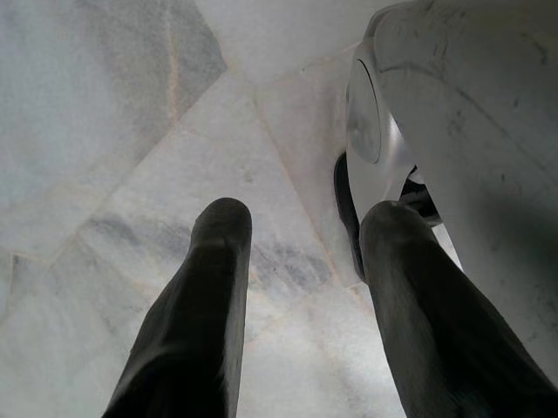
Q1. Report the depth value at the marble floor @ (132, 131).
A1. 52.7 centimetres.

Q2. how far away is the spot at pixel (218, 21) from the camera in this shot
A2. 48.3 centimetres.

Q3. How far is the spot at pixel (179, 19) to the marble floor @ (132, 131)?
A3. 17.4 centimetres.

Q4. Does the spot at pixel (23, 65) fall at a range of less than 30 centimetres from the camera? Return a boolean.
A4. False

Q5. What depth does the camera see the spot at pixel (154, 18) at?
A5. 49.0 centimetres.

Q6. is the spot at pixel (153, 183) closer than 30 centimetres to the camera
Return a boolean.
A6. False

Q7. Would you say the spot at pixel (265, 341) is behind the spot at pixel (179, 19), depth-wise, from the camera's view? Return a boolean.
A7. True

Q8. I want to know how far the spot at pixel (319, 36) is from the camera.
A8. 47.4 centimetres.

